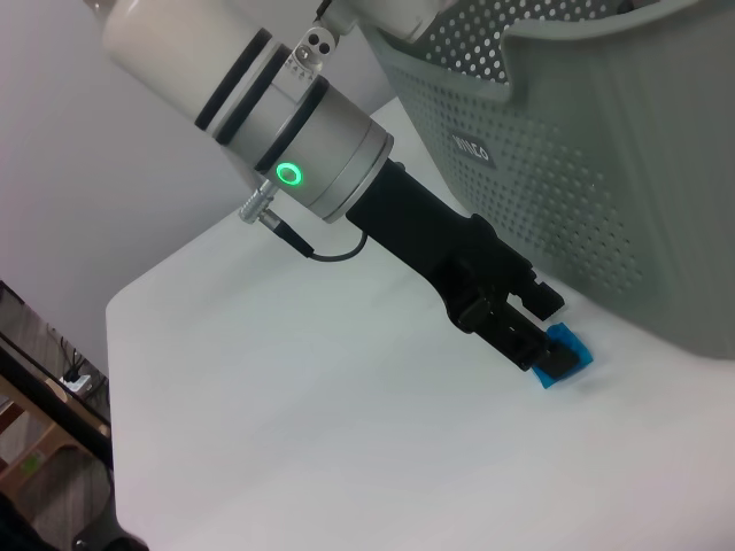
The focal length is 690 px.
Q1. What's the depth of the point at (278, 251) in this frame?
A1. Around 68 cm.

Q2. Could you estimate how far the point at (486, 403) is from the camera?
A2. Around 40 cm.

Q3. Find the distance between the point at (501, 471) and the camera.
A3. Around 37 cm.

Q4. Please tell me the depth of the point at (52, 171) as seen from the camera.
A4. Around 76 cm.

Q5. The point at (283, 111) vs the point at (4, 476): is the first one farther from the camera?
A5. No.

Q6. Compute the depth of the point at (419, 447) in camera coordinates.
A6. Around 41 cm.

